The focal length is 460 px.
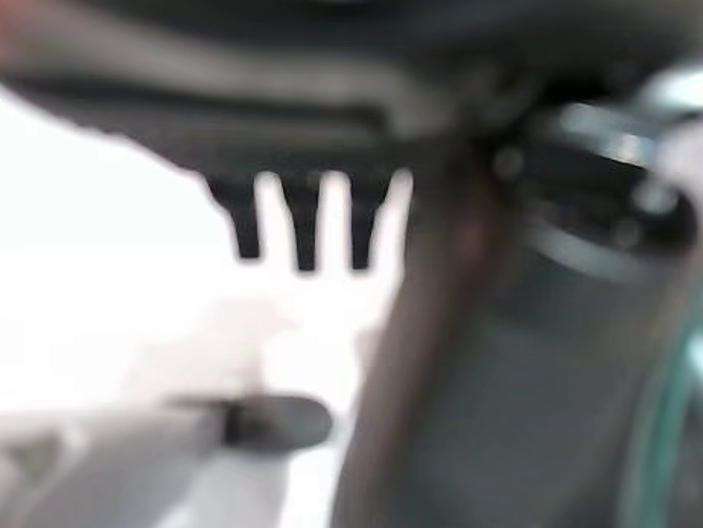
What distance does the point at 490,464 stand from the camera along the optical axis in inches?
2.43

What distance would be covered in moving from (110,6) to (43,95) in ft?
0.051

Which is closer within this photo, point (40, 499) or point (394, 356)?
point (394, 356)

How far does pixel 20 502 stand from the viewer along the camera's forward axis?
136 millimetres

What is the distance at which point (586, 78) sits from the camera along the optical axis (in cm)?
5.3

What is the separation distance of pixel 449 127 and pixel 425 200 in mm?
13

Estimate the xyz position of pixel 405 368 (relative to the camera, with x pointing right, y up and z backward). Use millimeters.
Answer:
(8, -15, -65)

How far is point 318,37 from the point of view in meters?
0.047

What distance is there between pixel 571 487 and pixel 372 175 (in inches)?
2.13

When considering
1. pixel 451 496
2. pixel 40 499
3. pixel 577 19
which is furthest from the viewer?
pixel 40 499

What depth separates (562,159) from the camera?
2.23 inches

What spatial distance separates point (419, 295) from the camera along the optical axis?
0.210ft

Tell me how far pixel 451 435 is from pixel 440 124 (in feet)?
0.133

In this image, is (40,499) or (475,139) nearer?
(475,139)

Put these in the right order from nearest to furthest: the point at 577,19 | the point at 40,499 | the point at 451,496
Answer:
the point at 577,19
the point at 451,496
the point at 40,499

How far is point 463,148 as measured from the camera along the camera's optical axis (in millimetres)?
63

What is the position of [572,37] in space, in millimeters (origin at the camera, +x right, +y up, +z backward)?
(21, 21, -47)

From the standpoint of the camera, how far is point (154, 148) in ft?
0.215

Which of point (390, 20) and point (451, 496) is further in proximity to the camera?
point (451, 496)

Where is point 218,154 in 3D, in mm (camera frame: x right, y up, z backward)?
(-19, 16, -69)

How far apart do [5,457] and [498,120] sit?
185mm

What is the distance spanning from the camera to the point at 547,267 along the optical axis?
0.048m

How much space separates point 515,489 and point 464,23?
0.188 ft
